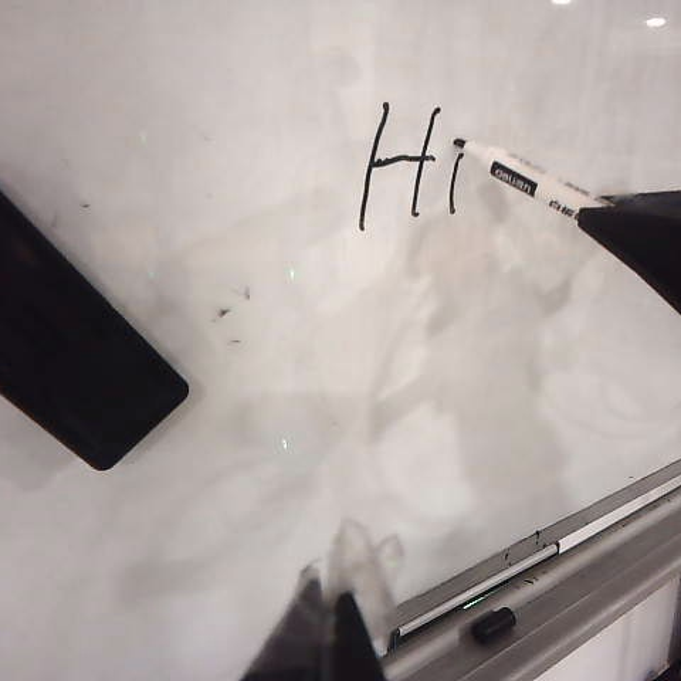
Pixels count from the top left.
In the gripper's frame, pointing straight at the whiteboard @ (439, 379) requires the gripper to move down.
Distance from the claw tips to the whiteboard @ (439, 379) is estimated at 30.7 cm.
